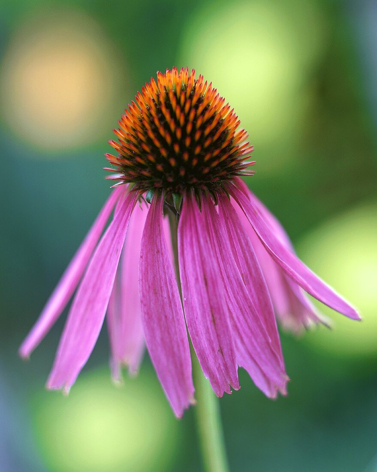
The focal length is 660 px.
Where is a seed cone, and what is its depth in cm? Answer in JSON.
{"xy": [179, 137], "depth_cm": 14.1}
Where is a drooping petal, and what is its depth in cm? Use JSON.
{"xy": [163, 312], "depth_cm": 12.6}
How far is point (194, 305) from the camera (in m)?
0.12
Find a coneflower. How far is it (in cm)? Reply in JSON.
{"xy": [202, 251], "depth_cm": 13.0}
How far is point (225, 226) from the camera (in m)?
0.14
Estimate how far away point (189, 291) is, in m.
0.13
